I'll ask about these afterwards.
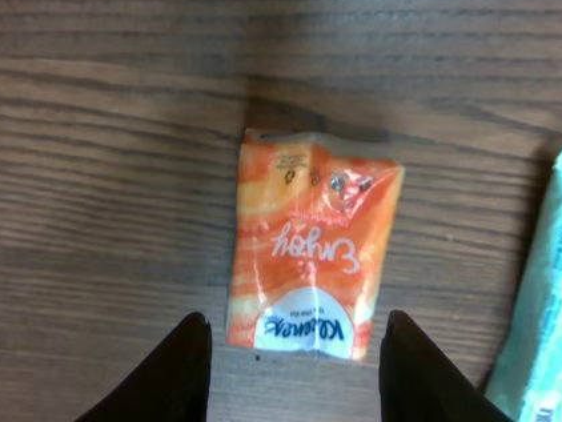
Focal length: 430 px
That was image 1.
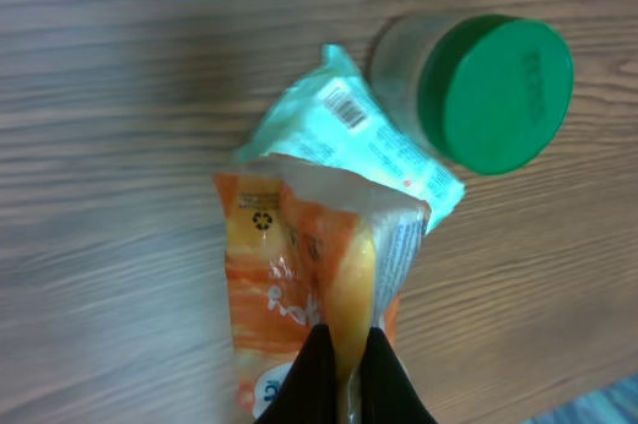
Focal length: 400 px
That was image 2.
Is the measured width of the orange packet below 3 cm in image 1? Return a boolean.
False
